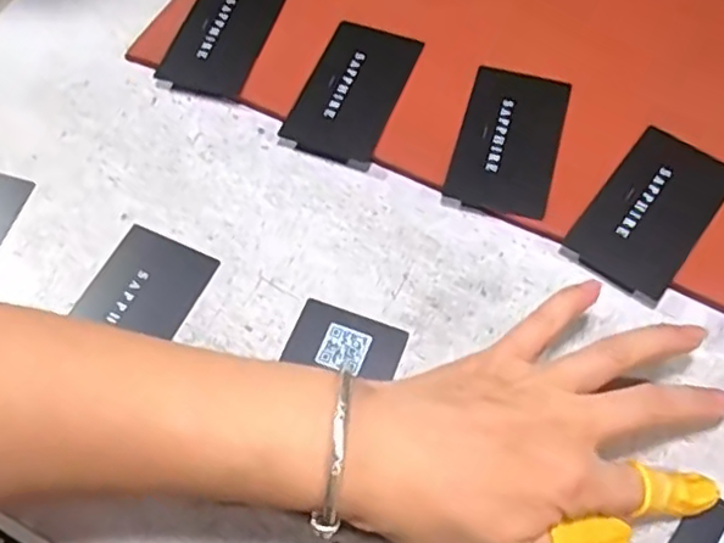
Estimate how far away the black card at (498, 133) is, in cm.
37.1
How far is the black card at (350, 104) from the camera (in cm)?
38.9
